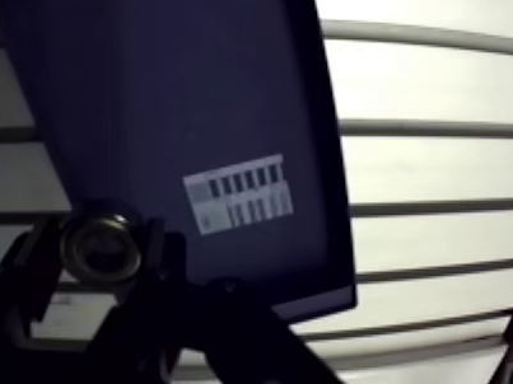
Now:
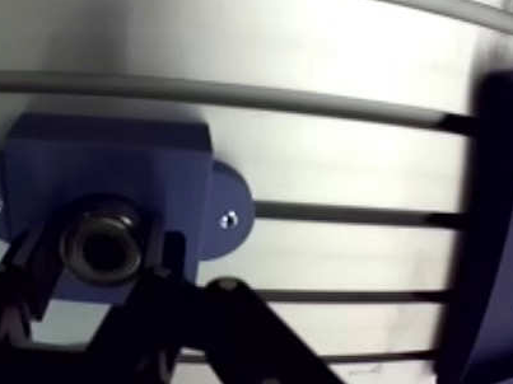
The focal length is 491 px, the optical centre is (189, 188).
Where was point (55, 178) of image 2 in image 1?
out of view
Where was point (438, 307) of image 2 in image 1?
hidden
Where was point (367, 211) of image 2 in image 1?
out of view
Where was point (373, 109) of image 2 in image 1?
out of view
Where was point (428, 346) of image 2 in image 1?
hidden
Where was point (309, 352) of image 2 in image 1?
on the gripper
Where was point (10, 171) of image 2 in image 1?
out of view
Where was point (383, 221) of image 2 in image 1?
out of view
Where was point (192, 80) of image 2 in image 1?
out of view
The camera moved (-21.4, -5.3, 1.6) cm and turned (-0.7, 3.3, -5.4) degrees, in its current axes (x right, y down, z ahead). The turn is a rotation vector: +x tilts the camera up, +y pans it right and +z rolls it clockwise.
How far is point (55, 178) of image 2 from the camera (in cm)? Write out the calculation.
Same point in image 1: out of view, so can't triangulate
Estimated depth ≈ 17.1 cm
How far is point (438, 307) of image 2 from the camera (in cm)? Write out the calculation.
Same point in image 1: hidden, so can't triangulate
Estimated depth ≈ 24.5 cm
